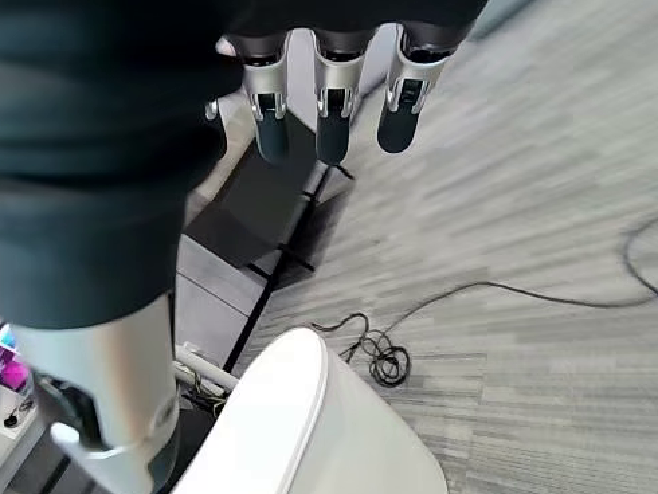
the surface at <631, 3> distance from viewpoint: 51.2 in
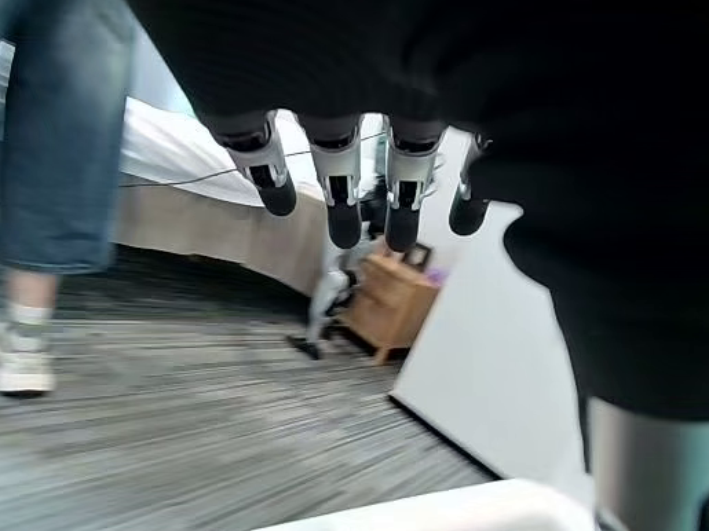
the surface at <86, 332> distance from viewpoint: 40.5 in
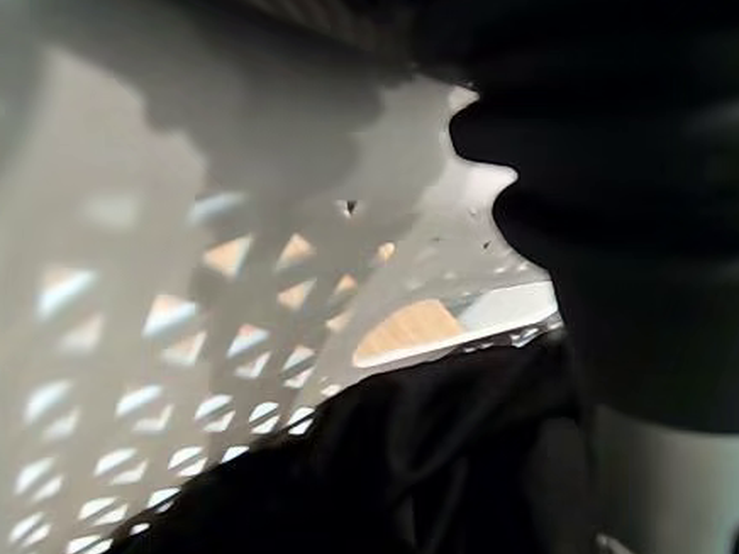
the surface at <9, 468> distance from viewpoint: 3.7 in
